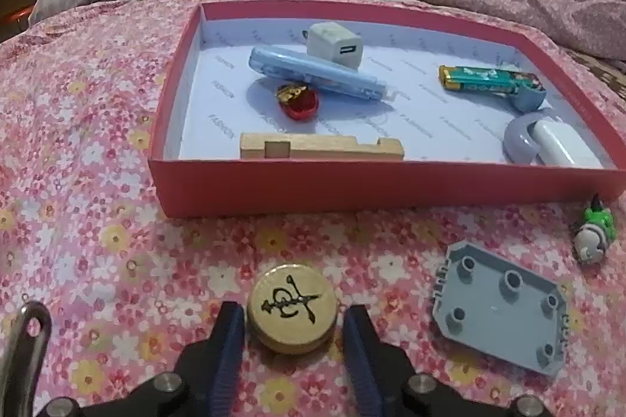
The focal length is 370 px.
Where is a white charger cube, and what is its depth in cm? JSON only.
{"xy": [329, 40], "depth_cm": 20.4}
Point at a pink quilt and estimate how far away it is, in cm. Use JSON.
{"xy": [52, 212], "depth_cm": 14.6}
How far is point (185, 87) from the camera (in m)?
0.192
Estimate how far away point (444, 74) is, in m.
0.218
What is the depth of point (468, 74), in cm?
21.5
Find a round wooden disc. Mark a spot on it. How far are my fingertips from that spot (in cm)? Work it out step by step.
Where the fingertips would meet: pixel (290, 315), depth ≈ 13.1 cm
Round wooden disc: pixel (293, 303), depth ≈ 11.7 cm
Forward = object depth - fingertip depth = 11.7 - 13.1 = -1.4 cm
Right of the fingertips ≈ 0.1 cm
Down from the fingertips ≈ -0.8 cm
Straight-line distance = sqrt(forward^2 + right^2 + down^2) = sqrt((-1.4)^2 + 0.1^2 + (-0.8)^2) = 1.6 cm
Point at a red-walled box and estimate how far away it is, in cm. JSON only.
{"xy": [197, 182], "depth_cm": 13.1}
